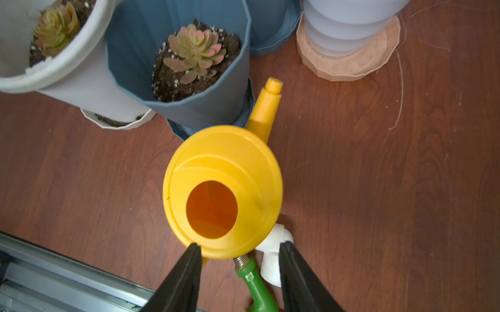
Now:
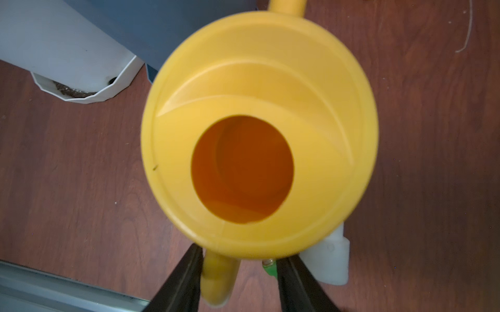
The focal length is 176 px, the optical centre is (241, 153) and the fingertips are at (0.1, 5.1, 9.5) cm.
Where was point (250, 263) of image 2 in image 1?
[227, 267]
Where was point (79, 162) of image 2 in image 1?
[105, 174]
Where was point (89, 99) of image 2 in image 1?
[120, 128]
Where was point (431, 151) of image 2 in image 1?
[364, 199]
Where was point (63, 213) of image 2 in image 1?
[88, 212]
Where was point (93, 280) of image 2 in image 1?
[107, 267]
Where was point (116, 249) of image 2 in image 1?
[126, 245]
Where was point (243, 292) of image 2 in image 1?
[219, 289]
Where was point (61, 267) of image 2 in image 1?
[82, 254]
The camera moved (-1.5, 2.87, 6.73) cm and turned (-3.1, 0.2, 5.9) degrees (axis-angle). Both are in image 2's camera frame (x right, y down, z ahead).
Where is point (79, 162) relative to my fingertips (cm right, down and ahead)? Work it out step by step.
Match in image 1: (105, 174)
Lens distortion: small
Corrected for the turn = (105, 174) rotated by (3.1, -0.2, -5.9) degrees = (107, 178)
Parallax in x = 107 - 79 = 28 px
Pixels from centre = 107 - 241 = -134 px
Depth = (focal length * move right - pixels from centre * move ahead) / parallax = (176 * (-1.5) - (-134) * 6.73) / 28 = (-264 - (-901.82)) / 28 = 637.82 / 28 = 22.8 cm
Right of the camera = (x - centre x) * depth / focal length = (79 - 241) * 22.8 / 176 = -21.0 cm
Down from the camera = (y - centre y) * depth / focal length = (162 - 153) * 22.8 / 176 = 1.2 cm
Offset = (right, down, depth) - fingertips = (-21.0, 1.2, 22.8) - (0.1, 5.1, 9.5) = (-21.1, -3.9, 13.3) cm
Between the fingers? no
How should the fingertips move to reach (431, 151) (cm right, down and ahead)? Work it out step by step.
Match in image 1: (364, 199)
Lens distortion: small
Corrected for the turn = (364, 199) rotated by (3.1, -0.2, -5.9) degrees = (365, 176)
Parallax in x = 365 - 431 = -66 px
Pixels from centre = 365 - 241 = 124 px
Depth = (focal length * move right - pixels from centre * move ahead) / parallax = (176 * (-1.5) - 124 * 6.73) / (-66) = (-264 - 834.52) / (-66) = -1098.52 / (-66) = 16.6 cm
Right of the camera ~ 18.1 cm
Down from the camera ~ -0.1 cm
Offset = (right, down, depth) - fingertips = (18.1, -0.1, 16.6) - (0.1, 5.1, 9.5) = (18.0, -5.2, 7.1) cm
Between the fingers? no
